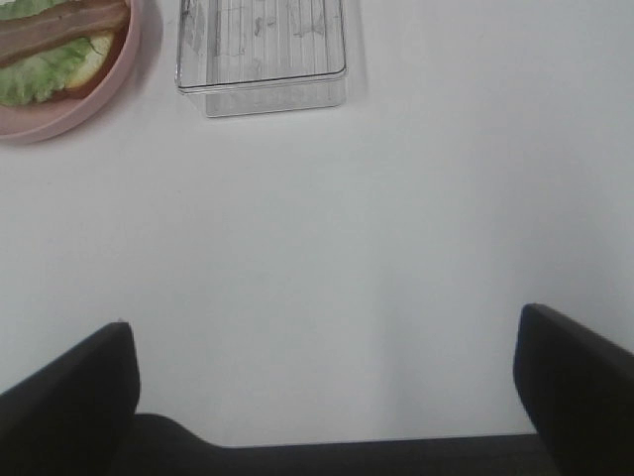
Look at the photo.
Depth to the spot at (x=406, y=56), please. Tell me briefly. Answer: 0.417 meters or so.
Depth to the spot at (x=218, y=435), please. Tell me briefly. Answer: 0.331 meters or so.
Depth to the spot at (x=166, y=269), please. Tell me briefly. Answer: 0.376 meters or so.
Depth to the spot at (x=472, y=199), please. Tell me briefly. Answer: 0.368 meters or so.
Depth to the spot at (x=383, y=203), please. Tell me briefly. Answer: 0.374 meters or so.
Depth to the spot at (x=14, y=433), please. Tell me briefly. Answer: 0.075 meters or so.
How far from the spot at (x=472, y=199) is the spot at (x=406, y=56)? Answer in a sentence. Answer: The distance is about 0.138 meters.
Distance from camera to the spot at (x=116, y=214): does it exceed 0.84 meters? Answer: No
